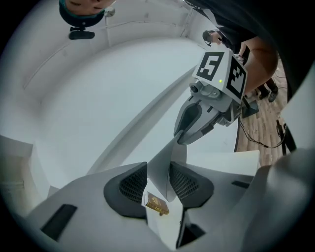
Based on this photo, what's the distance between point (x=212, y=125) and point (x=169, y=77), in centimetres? 89.1
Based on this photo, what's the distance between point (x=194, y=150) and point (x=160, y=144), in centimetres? 38.0
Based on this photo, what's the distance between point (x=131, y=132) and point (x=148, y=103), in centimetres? 31.5
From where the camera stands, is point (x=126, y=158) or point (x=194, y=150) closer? point (x=126, y=158)
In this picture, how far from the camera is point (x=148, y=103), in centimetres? 63.7
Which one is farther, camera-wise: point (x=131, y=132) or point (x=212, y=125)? point (x=131, y=132)
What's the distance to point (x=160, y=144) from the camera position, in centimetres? 70.9
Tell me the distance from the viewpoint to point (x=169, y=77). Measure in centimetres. 79.7
